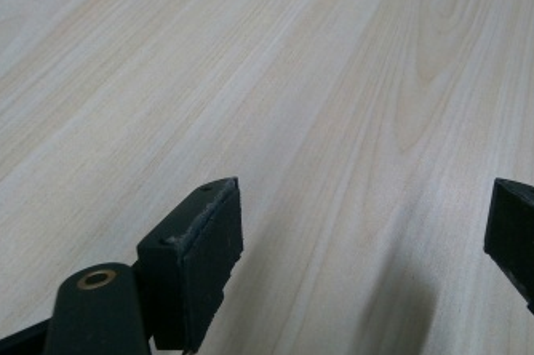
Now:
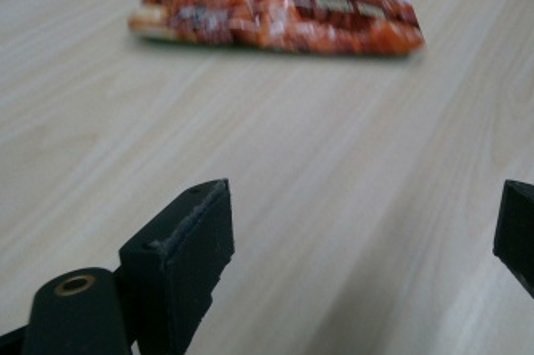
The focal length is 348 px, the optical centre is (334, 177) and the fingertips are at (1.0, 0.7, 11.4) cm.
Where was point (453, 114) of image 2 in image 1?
[373, 32]
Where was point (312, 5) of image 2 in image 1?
out of view
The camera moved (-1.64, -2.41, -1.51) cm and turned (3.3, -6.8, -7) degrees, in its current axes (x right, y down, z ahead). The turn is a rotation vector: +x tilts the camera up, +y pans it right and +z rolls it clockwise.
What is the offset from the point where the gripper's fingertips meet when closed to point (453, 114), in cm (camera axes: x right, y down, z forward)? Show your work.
Same point in image 1: (373, 32)
Lens distortion: small
Without the rotation = (373, 32) rotated by (-3.3, 6.8, 7) degrees = (431, 60)
Disparity in y = 60 − 114 = -54 px
Pixels from centre = 60 − 177 = -117 px
Depth = (focal length × move down − pixels from centre × move ahead) / disparity = (348 × (-2.41) − (-117) × (-1.51)) / (-54) = (-838.68 − 176.67) / (-54) = -1015.35 / (-54) = 18.8 cm
Right of the camera = (x − centre x) × depth / focal length = (453 − 334) × 18.8 / 348 = 6.4 cm
Down from the camera = (y − centre y) × depth / focal length = (114 − 177) × 18.8 / 348 = -3.4 cm
Offset = (right, down, depth) − fingertips = (6.4, -3.4, 18.8) − (1.0, 0.7, 11.4) = (5.4, -4.1, 7.4) cm
Between the fingers? no
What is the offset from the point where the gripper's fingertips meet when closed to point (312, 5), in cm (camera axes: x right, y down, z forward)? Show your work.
Same point in image 1: out of view, so can't triangulate
Estimated depth ≈ 19.9 cm
Right of the camera = (x − centre x) × depth / focal length = (312 − 334) × 19.9 / 348 = -1.3 cm
Down from the camera = (y − centre y) × depth / focal length = (5 − 177) × 19.9 / 348 = -9.8 cm
Offset = (right, down, depth) − fingertips = (-1.3, -9.8, 19.9) − (1.0, 0.7, 11.4) = (-2.3, -10.5, 8.5) cm
Between the fingers? no
